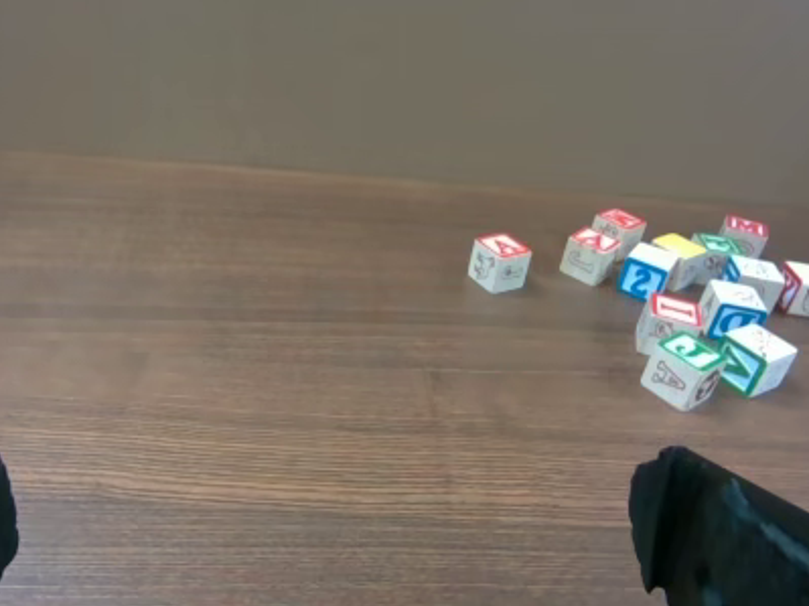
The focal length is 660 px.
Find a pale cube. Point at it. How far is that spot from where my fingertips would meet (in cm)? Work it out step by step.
Where the fingertips would meet: pixel (327, 483), depth ≈ 9.5 cm
Pale cube: pixel (759, 351), depth ≈ 38.2 cm
Ahead = object depth − fingertip depth = 38.2 − 9.5 = 28.7 cm
Right of the fingertips ≈ 25.0 cm
Down from the fingertips ≈ 2.5 cm
Distance = √(ahead² + right² + down²) = √(28.7² + 25.0² + 2.5²) = 38.1 cm
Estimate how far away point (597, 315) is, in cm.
45.6
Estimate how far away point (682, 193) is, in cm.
64.9
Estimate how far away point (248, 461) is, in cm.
32.0
